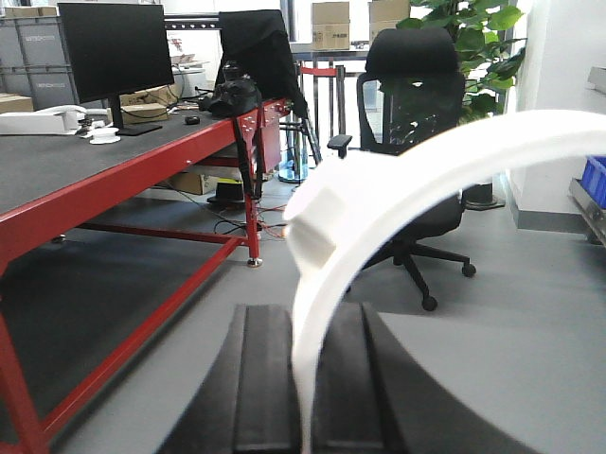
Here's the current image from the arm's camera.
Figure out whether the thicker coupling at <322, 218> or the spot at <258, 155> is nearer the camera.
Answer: the thicker coupling at <322, 218>
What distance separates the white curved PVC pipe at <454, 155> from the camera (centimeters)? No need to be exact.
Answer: 8 centimeters
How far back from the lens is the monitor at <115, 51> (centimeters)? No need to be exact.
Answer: 170 centimeters
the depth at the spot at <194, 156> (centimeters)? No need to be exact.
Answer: 176 centimeters
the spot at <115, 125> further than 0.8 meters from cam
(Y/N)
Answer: Y
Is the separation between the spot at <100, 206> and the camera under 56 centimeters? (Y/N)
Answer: N
